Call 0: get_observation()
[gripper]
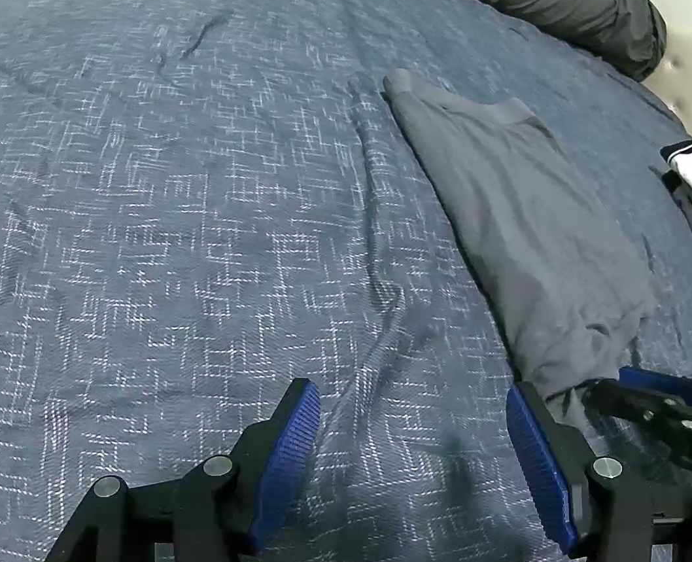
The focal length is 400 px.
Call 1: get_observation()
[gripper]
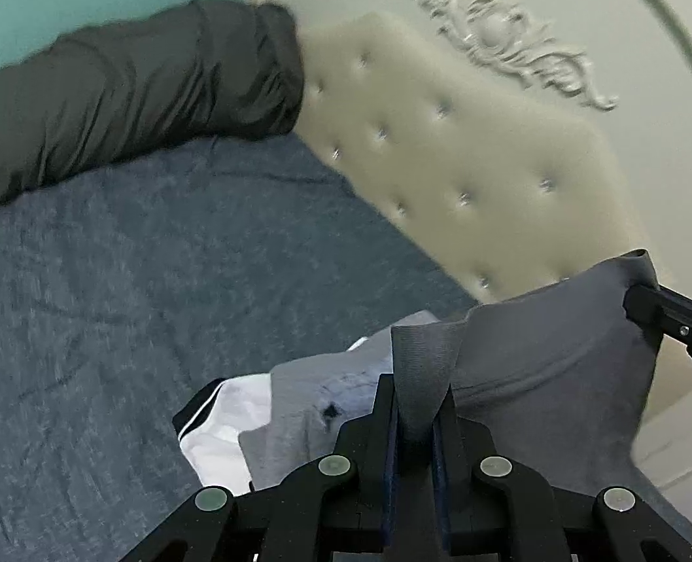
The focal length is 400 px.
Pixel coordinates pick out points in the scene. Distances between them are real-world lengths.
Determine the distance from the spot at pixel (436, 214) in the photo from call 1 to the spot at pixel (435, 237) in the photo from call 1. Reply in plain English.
distance from the spot at pixel (436, 214) in the photo from call 1 to the spot at pixel (435, 237) in the photo from call 1 is roughly 4.1 cm
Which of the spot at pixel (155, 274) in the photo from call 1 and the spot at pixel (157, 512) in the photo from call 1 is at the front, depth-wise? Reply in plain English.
Out of the spot at pixel (155, 274) in the photo from call 1 and the spot at pixel (157, 512) in the photo from call 1, closest to the camera is the spot at pixel (157, 512) in the photo from call 1.
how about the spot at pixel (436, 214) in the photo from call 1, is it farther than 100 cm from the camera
nope
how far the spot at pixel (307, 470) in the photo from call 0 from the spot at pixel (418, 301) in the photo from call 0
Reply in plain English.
The distance of the spot at pixel (307, 470) in the photo from call 0 from the spot at pixel (418, 301) in the photo from call 0 is about 9.6 cm.
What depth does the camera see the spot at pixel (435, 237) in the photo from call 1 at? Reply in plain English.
From where the picture was taken, the spot at pixel (435, 237) in the photo from call 1 is about 64.8 cm away.
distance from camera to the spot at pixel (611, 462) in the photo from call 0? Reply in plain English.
The distance between the lens and the spot at pixel (611, 462) in the photo from call 0 is 6.4 cm.
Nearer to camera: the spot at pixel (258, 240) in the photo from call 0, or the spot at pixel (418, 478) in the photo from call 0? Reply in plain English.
Between the spot at pixel (418, 478) in the photo from call 0 and the spot at pixel (258, 240) in the photo from call 0, the nearer to the camera turns out to be the spot at pixel (418, 478) in the photo from call 0.
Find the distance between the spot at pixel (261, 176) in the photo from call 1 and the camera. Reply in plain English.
Measured from the camera, the spot at pixel (261, 176) in the photo from call 1 is 73.7 cm away.
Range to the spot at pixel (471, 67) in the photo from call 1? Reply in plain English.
The estimated depth of the spot at pixel (471, 67) in the photo from call 1 from the camera is 49.5 cm.
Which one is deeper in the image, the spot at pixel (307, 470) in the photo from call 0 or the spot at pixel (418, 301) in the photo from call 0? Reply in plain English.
Of the spot at pixel (418, 301) in the photo from call 0 and the spot at pixel (307, 470) in the photo from call 0, the more remote from the camera is the spot at pixel (418, 301) in the photo from call 0.
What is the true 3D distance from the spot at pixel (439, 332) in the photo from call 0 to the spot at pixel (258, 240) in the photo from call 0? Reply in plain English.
The distance of the spot at pixel (439, 332) in the photo from call 0 from the spot at pixel (258, 240) in the photo from call 0 is about 9.7 cm.
